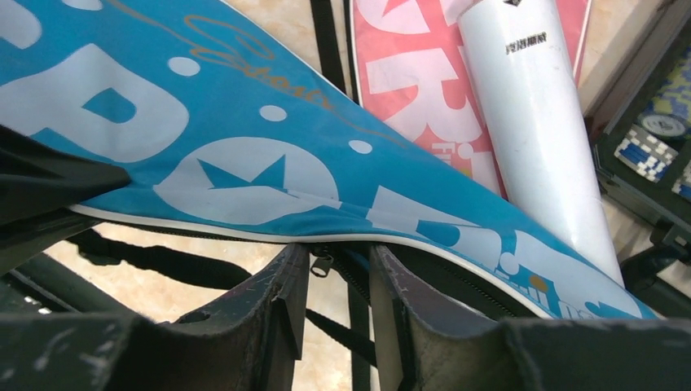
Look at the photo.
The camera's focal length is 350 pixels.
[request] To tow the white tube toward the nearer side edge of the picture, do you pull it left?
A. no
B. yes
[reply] A
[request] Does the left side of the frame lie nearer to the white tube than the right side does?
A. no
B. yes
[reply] A
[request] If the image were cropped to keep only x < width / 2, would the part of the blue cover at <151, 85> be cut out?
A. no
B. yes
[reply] A
